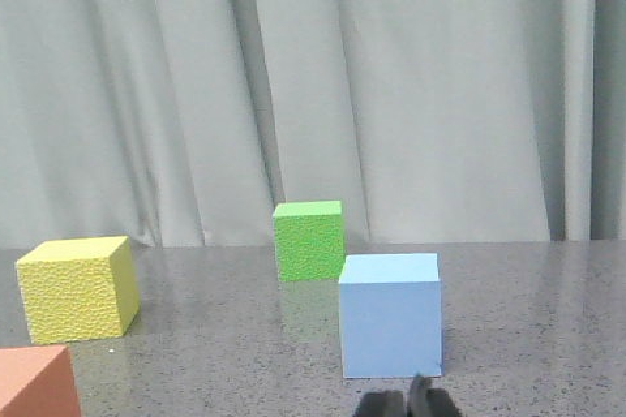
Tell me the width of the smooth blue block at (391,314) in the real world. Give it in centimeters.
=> I'd put it at 5.9 cm.
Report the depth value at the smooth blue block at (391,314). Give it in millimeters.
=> Roughly 373 mm from the viewpoint.
